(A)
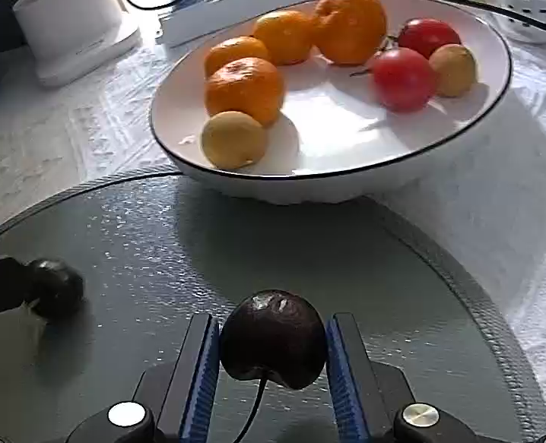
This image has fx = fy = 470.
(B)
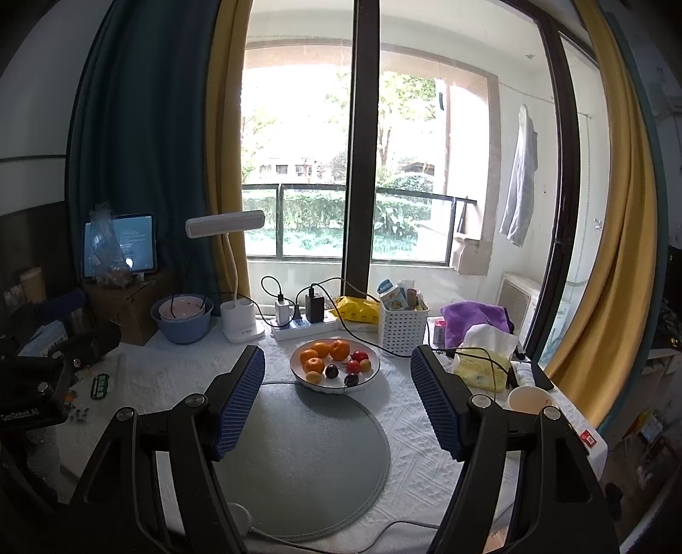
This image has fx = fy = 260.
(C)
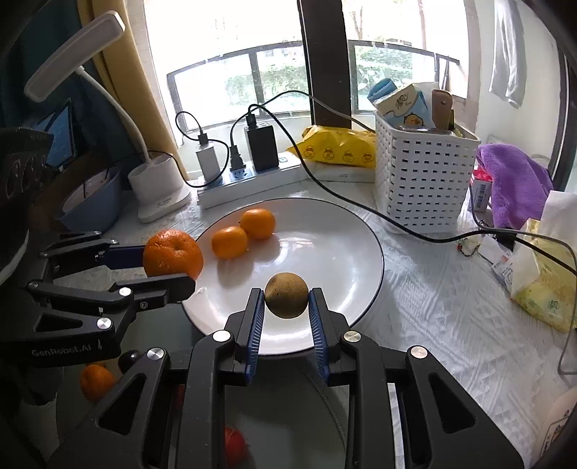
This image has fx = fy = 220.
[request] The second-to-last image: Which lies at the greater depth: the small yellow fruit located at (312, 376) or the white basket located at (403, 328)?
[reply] the white basket
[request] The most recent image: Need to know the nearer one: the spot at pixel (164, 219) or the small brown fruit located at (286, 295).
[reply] the small brown fruit located at (286, 295)
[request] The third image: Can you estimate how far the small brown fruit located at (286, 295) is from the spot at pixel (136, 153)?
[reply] 0.426 m
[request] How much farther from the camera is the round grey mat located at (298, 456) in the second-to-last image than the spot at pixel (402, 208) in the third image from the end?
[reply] 0.126 m
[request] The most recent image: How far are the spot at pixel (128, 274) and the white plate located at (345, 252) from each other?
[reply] 0.262 m
